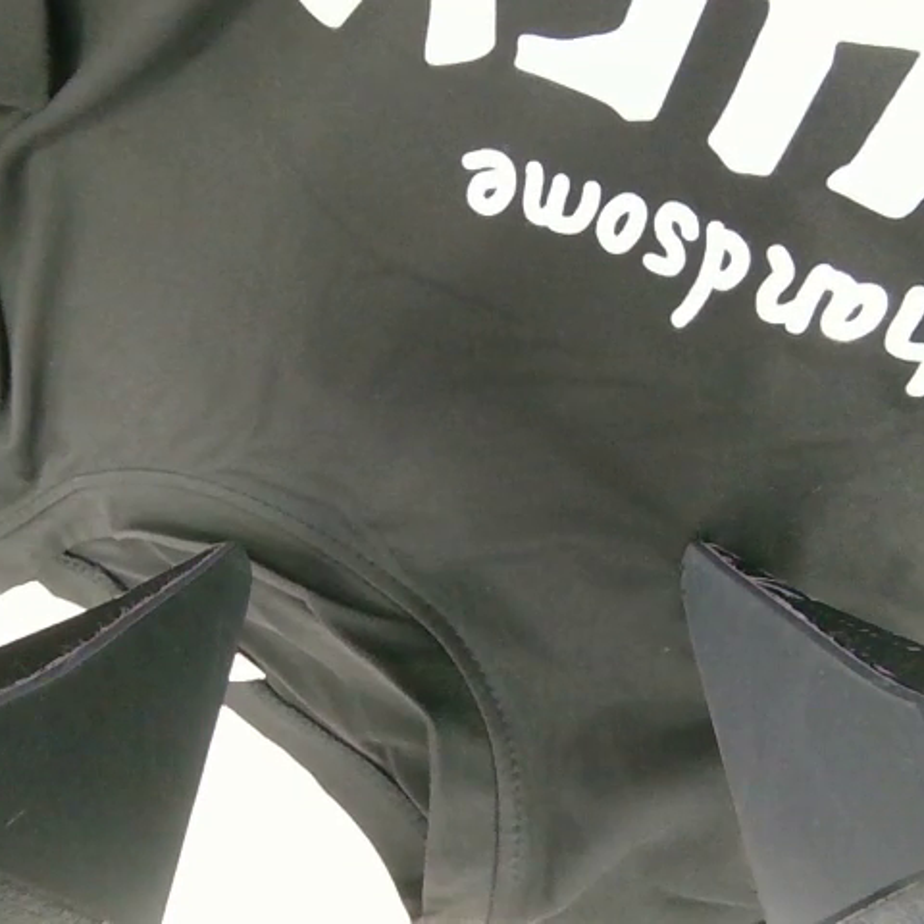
**Question:** Say the white lettering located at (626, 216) is blown rightward. Does it drift toward the middle or the edge of the image?
**Answer:** The edge

**Question:** For someone looking through this camera's viewfinder, is the white lettering on their right or left?
**Answer:** Right

